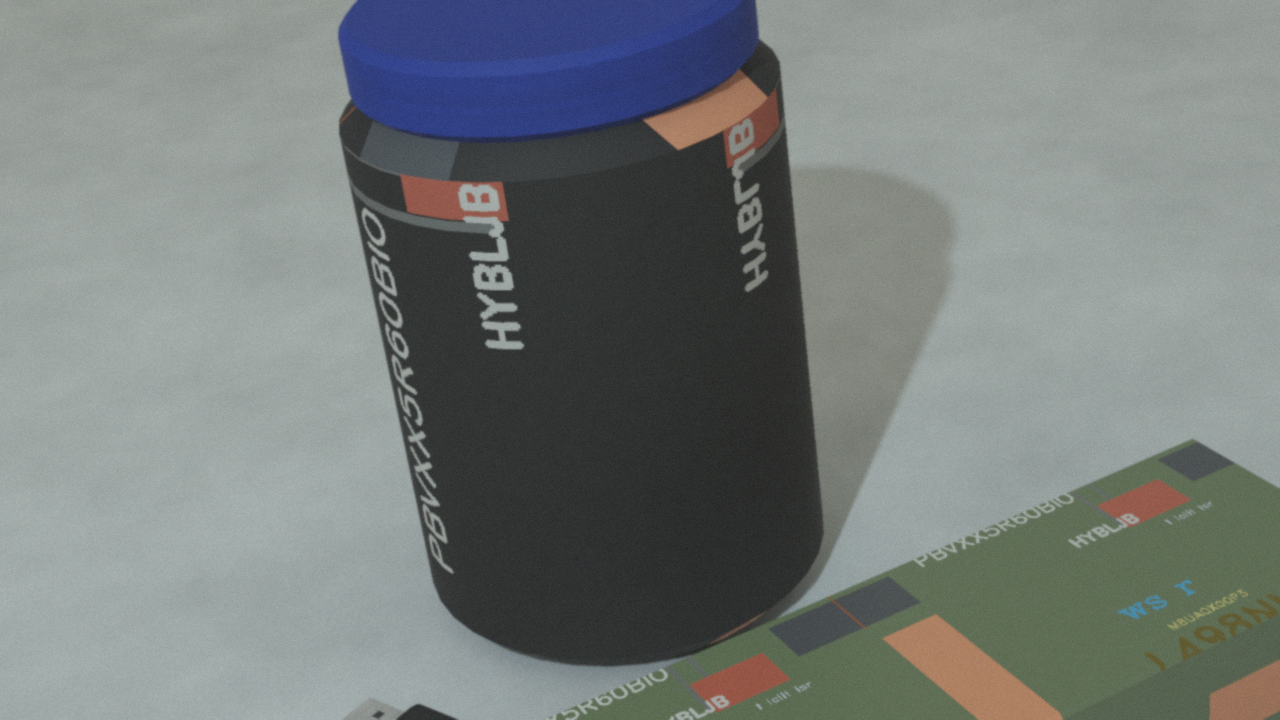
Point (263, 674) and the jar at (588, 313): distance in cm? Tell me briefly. Best guess: 11.5 centimetres.
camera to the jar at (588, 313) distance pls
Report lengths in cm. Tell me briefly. 35.2 centimetres from the camera.
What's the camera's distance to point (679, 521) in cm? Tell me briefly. Roughly 37.6 centimetres.
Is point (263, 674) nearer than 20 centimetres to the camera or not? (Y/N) N.
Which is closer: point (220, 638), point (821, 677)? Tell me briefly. Point (821, 677) is closest.
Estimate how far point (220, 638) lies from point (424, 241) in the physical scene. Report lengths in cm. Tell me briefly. ~11.7 centimetres
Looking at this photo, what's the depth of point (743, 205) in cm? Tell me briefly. That's 35.9 centimetres.
